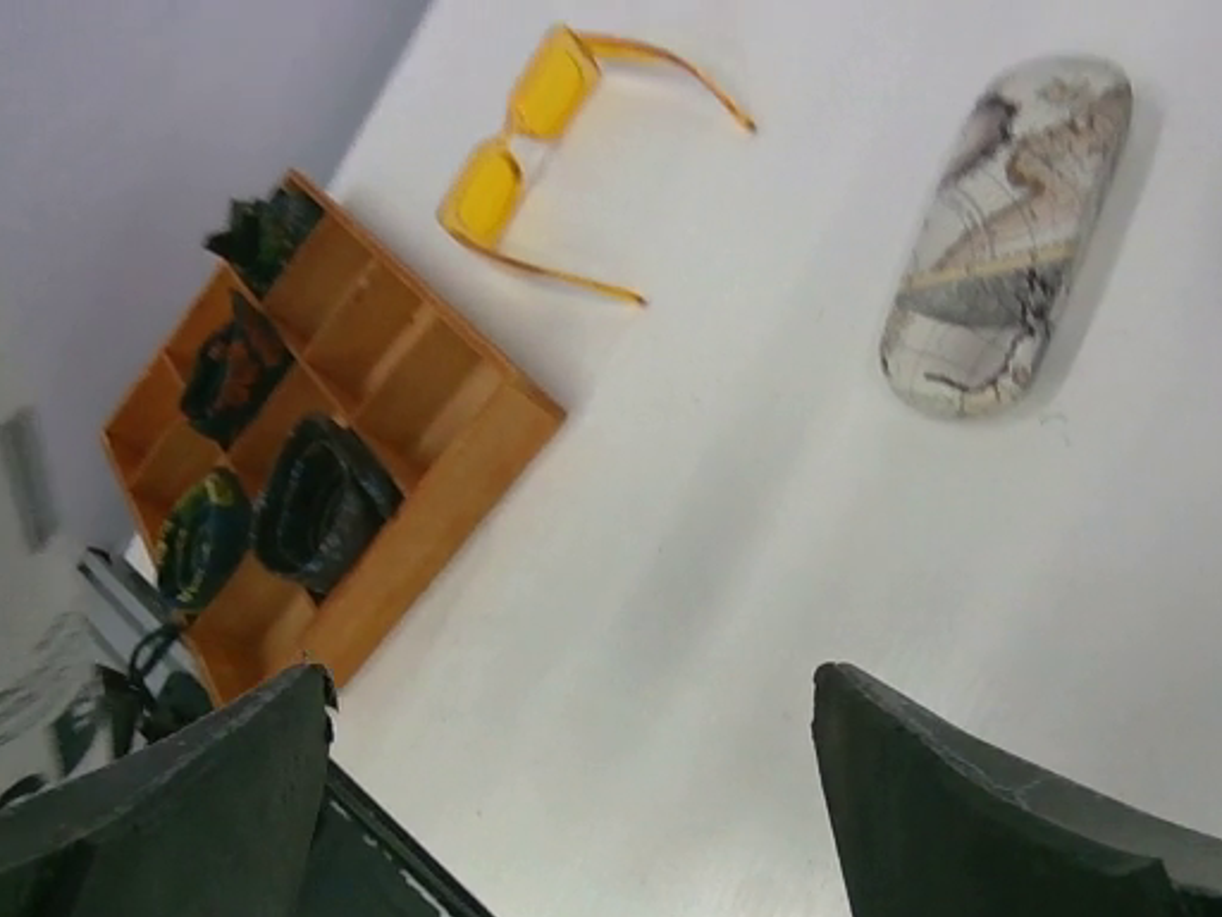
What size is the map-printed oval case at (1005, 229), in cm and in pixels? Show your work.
Actual size ≈ 15.9 cm
Edges: (935, 415), (1071, 58)
Size in the image = √((1071 - 935)² + (415 - 58)²) = 382 px
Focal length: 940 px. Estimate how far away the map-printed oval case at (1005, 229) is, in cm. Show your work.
Distance from the camera = focal length · actual size / size in the image = 940 · 15.9 / 382 = 39.1 cm
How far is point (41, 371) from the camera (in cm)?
69.6
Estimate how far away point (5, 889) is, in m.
0.066
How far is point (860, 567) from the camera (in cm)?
39.2
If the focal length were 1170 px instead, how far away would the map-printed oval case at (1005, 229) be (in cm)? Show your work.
Distance from the camera = focal length · actual size / size in the image = 1170 · 15.9 / 382 = 48.7 cm
